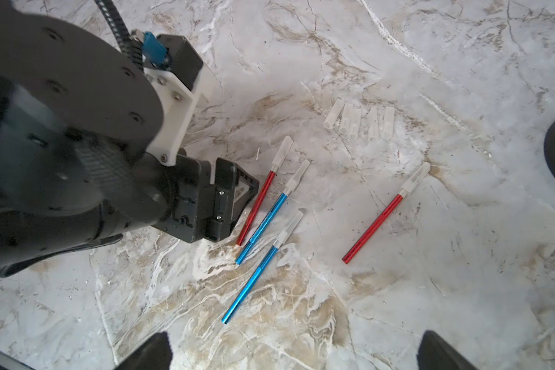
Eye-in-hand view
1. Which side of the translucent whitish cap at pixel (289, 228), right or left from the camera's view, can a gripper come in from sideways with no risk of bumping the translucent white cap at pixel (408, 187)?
left
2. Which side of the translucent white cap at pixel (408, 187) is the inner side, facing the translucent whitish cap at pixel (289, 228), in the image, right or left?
left
